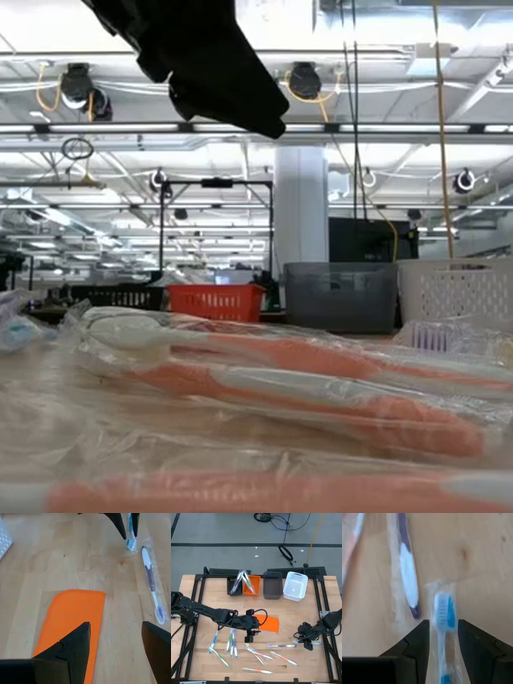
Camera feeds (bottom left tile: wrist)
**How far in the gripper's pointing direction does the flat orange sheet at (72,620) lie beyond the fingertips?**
14.5 centimeters

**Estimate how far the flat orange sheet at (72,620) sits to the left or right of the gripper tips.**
6.1 centimeters left

